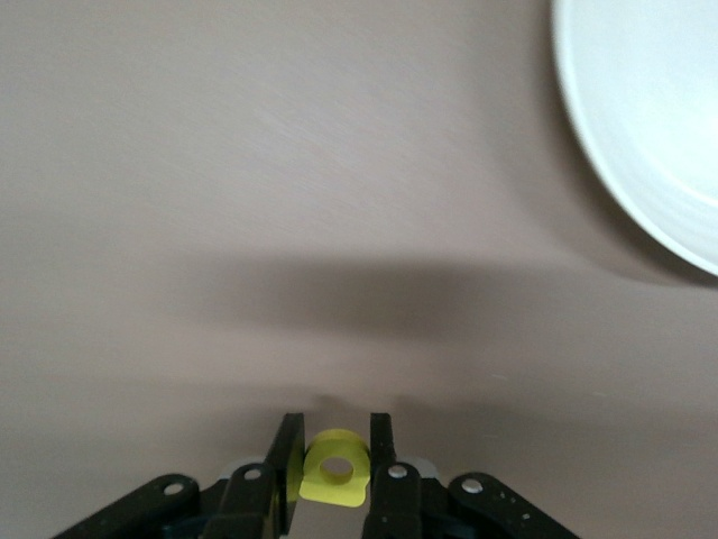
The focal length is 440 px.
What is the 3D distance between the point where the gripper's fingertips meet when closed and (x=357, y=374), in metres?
0.03

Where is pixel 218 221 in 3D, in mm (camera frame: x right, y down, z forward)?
(-60, -22, 180)

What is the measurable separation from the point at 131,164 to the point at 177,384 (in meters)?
0.10

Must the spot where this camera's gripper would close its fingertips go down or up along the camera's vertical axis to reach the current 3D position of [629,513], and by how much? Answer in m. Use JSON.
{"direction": "down", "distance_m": 0.047}

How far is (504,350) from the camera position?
0.19m

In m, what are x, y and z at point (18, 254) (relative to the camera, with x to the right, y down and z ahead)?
(-0.146, -0.009, 0.183)

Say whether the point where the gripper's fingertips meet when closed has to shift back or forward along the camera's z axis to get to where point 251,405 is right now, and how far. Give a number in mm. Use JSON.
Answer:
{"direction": "forward", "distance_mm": 27}

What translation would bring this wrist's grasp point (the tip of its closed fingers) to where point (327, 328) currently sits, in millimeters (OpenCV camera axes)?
(-5, -39, 22)

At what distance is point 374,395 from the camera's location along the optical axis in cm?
19.0

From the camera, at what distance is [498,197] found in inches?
6.97

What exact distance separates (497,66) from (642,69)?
2.10 inches

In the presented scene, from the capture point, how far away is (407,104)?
6.79 inches

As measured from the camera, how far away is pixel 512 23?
0.549 feet

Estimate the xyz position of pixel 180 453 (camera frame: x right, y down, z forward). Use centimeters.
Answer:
(-8.2, 8.1, 19.5)

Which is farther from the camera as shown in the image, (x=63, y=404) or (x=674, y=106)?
(x=63, y=404)

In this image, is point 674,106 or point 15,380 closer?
point 674,106

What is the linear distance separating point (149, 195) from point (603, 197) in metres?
0.19

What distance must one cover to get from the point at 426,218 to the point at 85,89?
0.482ft

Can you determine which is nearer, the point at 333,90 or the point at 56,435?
the point at 333,90

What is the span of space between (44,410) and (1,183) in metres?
0.10

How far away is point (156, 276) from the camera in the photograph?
7.22 inches

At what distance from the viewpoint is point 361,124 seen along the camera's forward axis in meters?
0.17

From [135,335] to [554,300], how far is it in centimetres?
18.0

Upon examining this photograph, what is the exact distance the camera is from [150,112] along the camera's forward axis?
17.4cm

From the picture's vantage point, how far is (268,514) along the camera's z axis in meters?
0.10
